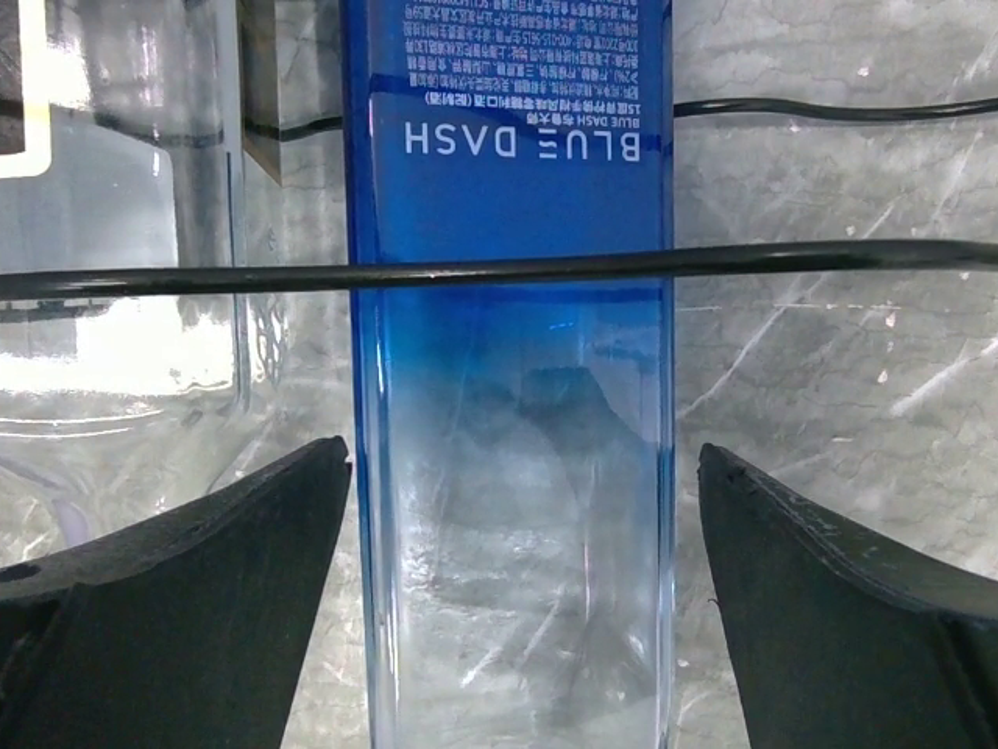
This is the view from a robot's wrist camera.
Distance from the end of the fingers to the bottle @ 510,100, please. (Unit: millimetres) A rough figure will do. Say it as you would aloud.
=> Seventy-four millimetres
